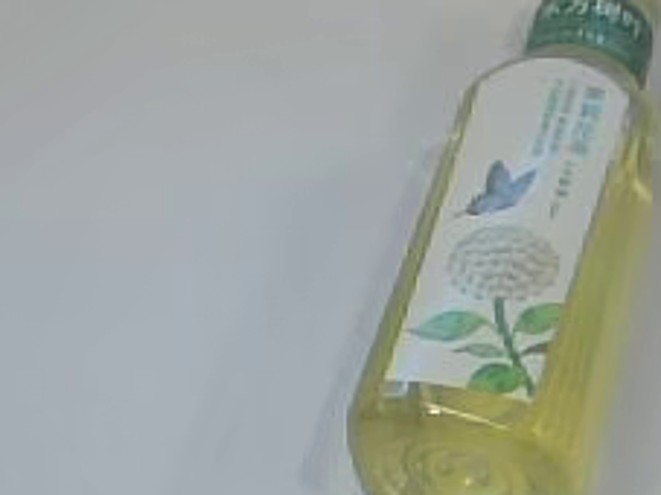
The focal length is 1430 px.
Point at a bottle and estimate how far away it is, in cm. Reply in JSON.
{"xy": [493, 365], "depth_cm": 35.1}
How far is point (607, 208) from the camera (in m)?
0.389
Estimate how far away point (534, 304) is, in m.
0.363
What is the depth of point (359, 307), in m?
0.434
